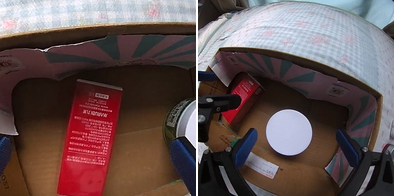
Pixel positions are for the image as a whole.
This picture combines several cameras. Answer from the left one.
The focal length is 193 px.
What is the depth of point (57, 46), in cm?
11.1
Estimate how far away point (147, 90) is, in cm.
20.3
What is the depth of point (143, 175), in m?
0.20
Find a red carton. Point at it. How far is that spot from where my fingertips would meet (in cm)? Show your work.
Where the fingertips would meet: at (90, 133), depth ≈ 13.1 cm
Red carton: at (89, 139), depth ≈ 15.5 cm
Forward = object depth − fingertip depth = 15.5 − 13.1 = 2.4 cm
Right of the fingertips ≈ -0.1 cm
Down from the fingertips ≈ 1.2 cm
Distance = √(forward² + right² + down²) = √(2.4² + (-0.1)² + 1.2²) = 2.7 cm
